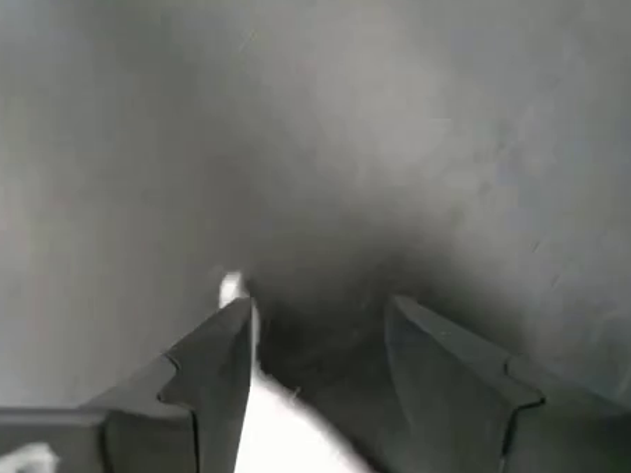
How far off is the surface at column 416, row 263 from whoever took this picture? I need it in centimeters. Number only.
12
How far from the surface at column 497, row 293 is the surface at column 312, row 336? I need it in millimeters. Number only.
47
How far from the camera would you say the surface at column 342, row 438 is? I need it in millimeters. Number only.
118
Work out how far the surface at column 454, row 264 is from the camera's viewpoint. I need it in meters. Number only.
0.12
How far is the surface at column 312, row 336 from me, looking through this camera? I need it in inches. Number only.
5
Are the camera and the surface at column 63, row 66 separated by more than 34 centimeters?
No.
